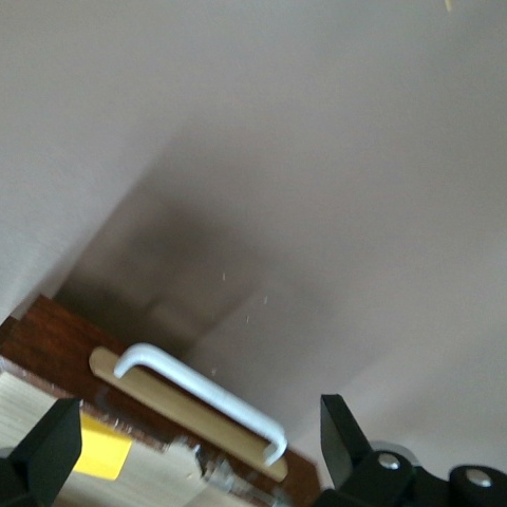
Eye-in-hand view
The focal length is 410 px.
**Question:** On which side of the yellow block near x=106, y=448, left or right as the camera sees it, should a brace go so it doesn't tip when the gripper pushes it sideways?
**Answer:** left

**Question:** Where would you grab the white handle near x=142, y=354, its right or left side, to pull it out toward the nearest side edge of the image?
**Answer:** left

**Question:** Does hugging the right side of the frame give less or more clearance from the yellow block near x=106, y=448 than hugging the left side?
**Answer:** more

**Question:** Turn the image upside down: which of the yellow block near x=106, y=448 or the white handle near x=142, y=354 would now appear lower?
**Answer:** the white handle

